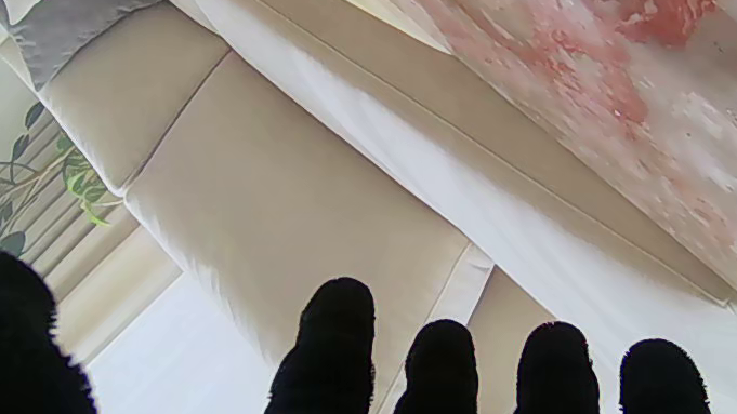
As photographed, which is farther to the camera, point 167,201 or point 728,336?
point 167,201

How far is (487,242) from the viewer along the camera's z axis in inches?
21.29

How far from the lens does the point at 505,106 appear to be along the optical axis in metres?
0.569

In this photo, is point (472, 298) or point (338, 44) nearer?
point (472, 298)

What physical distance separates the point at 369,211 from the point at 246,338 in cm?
17.3

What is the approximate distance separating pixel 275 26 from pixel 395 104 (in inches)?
6.43

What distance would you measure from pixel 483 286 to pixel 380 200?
131 mm

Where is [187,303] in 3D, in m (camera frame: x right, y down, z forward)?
(-0.185, 0.099, 0.623)

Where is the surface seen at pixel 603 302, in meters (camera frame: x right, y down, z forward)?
(0.201, 0.081, 0.496)

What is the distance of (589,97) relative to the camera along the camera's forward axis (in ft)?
1.247

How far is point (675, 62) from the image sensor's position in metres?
0.265

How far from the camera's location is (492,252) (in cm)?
53.7

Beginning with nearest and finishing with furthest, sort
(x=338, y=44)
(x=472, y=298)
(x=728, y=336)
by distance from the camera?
(x=728, y=336)
(x=472, y=298)
(x=338, y=44)

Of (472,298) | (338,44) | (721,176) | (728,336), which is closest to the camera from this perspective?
(721,176)

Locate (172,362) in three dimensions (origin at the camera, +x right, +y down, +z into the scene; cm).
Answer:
(-19.7, 15.7, 61.2)

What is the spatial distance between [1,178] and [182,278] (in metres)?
0.280

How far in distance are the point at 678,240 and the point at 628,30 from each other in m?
0.248

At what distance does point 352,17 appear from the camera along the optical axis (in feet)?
2.117

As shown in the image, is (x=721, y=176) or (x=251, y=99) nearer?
(x=721, y=176)

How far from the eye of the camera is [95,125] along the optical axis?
70.1cm

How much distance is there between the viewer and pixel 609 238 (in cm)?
51.0

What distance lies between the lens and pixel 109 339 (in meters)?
0.628

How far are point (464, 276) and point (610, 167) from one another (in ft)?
0.553
